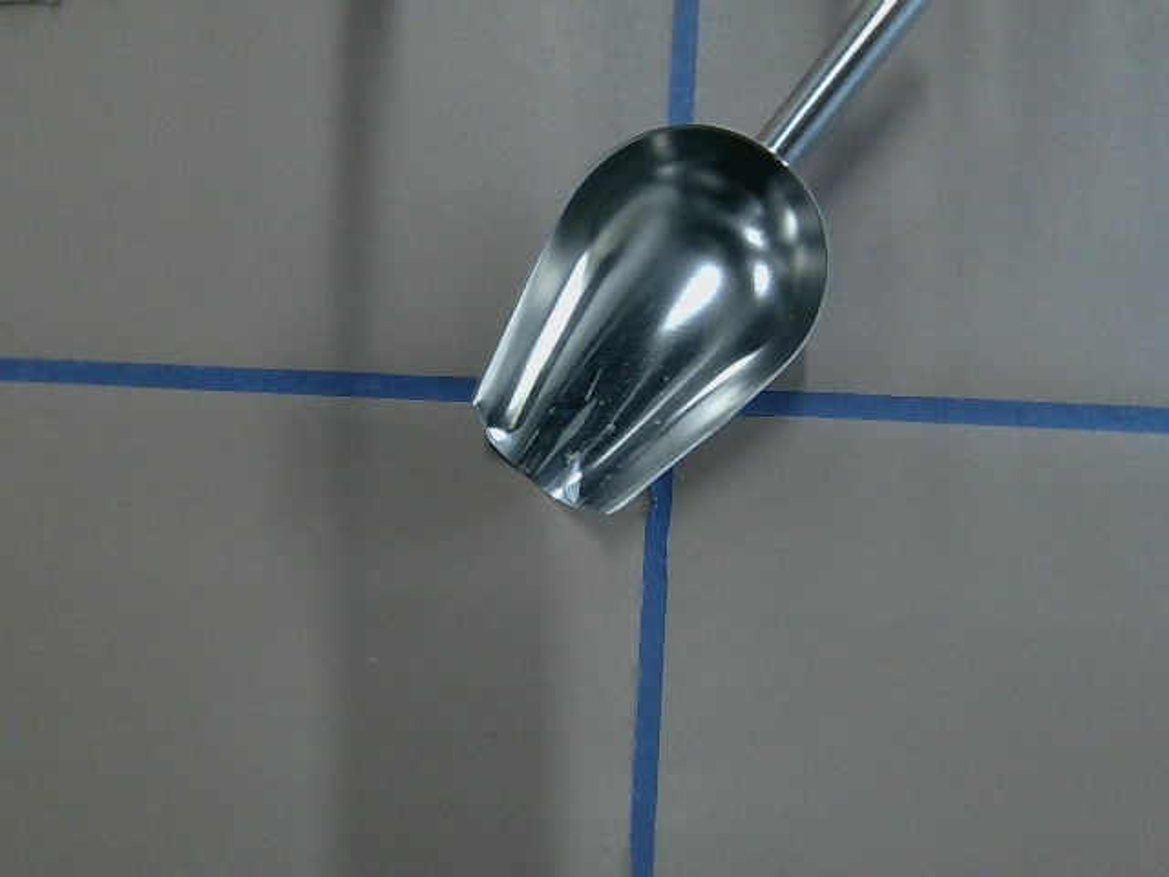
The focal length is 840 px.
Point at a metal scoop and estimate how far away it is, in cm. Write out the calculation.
Pixel: (651, 375)
Edges: (588, 174), (823, 291)
Size in the image = √((823 − 588)² + (291 − 174)²) = 263 px
Physical size ≈ 9.2 cm
Depth = focal length × physical size ÷ size in the image = 840 × 9.2 ÷ 263 = 29.4 cm
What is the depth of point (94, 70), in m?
0.35
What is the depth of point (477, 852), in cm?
34.2
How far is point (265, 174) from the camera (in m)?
0.35
